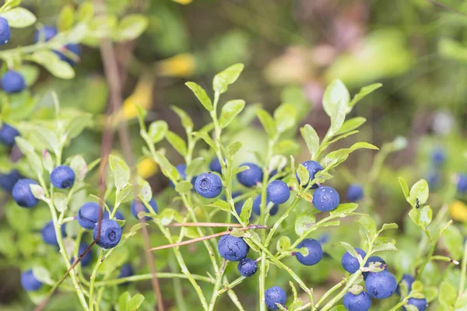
the green leaf at (x=335, y=96) camera depth:
0.218 m
depth of the blurred yellow flower at (x=177, y=65):
0.354 m
sensor-to-blueberry at (x=233, y=248) distance:
0.187 m
camera-to-spot at pixel (x=356, y=36) distance:
0.370 m
the spot at pixel (x=254, y=94) depth estimate:
0.369 m
the spot at pixel (x=411, y=155) range from camera:
0.353 m
Euclidean distance the blueberry at (x=233, y=248) to the green leaf at (x=335, y=96):
0.057 m
